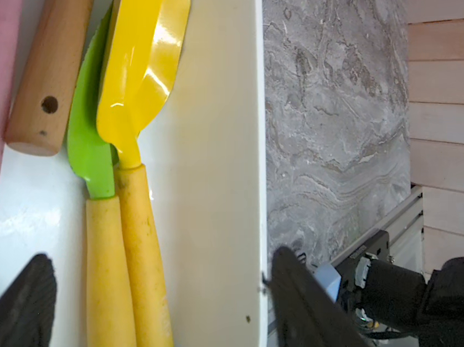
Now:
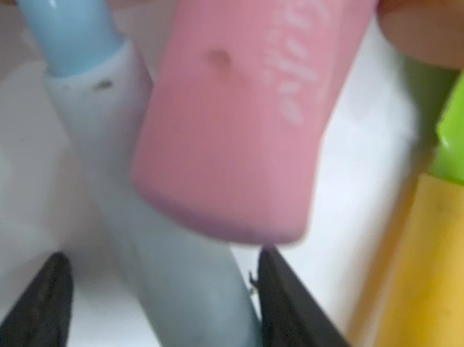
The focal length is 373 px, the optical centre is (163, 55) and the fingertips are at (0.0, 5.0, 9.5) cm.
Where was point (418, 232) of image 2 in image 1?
[90, 231]
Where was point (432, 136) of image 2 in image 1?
[81, 178]
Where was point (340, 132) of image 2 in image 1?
[32, 196]
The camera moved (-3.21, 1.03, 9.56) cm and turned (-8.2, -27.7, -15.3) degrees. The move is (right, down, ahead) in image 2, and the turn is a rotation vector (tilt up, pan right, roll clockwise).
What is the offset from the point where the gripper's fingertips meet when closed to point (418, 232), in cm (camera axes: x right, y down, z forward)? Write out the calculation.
Same point in image 1: (90, 231)
Lens distortion: small
Corrected for the turn = (90, 231) rotated by (8.2, 27.7, 15.3) degrees = (236, 169)
Disparity in x = 236 - 418 = -182 px
Pixels from centre = 236 - 163 = 73 px
Depth = (focal length * move right - pixels from centre * move ahead) / disparity = (373 * (-3.21) - 73 * 9.56) / (-182) = (-1197.33 - 697.88) / (-182) = -1895.21 / (-182) = 10.4 cm
Right of the camera: about 7.1 cm
Down from the camera: about 4.7 cm
From the fingertips = (right, down, depth) - fingertips = (7.1, 4.7, 10.4) - (0.0, 5.0, 9.5) = (7.1, -0.3, 0.9) cm
Between the fingers? no
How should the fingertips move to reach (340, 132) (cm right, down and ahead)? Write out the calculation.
Same point in image 1: (32, 196)
Lens distortion: small
Corrected for the turn = (32, 196) rotated by (8.2, 27.7, 15.3) degrees = (195, 118)
Disparity in x = 195 - 340 = -145 px
Pixels from centre = 195 - 163 = 32 px
Depth = (focal length * move right - pixels from centre * move ahead) / disparity = (373 * (-3.21) - 32 * 9.56) / (-145) = (-1197.33 - 305.92) / (-145) = -1503.25 / (-145) = 10.4 cm
Right of the camera: about 4.9 cm
Down from the camera: about 2.0 cm
From the fingertips = (right, down, depth) - fingertips = (4.9, 2.0, 10.4) - (0.0, 5.0, 9.5) = (4.9, -3.0, 0.9) cm
Between the fingers? no
